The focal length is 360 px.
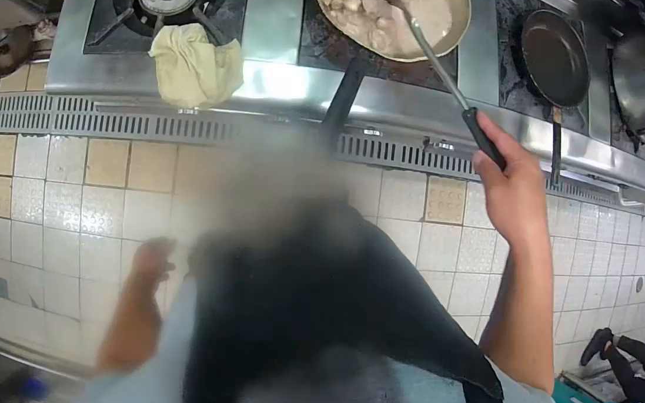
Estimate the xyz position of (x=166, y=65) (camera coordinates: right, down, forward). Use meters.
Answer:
(-0.257, -0.233, 0.541)

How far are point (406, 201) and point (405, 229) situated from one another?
0.370 ft

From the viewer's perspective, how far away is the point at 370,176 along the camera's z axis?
140.0 cm

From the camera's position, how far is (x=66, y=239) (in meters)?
1.253

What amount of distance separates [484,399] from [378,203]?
1234 millimetres

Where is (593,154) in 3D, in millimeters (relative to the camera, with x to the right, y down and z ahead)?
(728, -122, 755)

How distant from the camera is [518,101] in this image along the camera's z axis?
65.9cm

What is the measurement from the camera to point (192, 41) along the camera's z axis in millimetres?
531

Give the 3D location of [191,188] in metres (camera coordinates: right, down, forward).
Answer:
(-0.492, -0.049, 1.307)

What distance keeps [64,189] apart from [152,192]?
1.368 ft

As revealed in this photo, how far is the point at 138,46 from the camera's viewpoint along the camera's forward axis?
0.556 meters

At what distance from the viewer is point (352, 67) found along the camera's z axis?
20.53 inches

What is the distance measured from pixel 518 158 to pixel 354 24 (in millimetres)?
350

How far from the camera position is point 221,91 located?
1.816ft

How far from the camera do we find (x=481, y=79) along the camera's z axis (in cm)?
64.3

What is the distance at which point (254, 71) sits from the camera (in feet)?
4.532
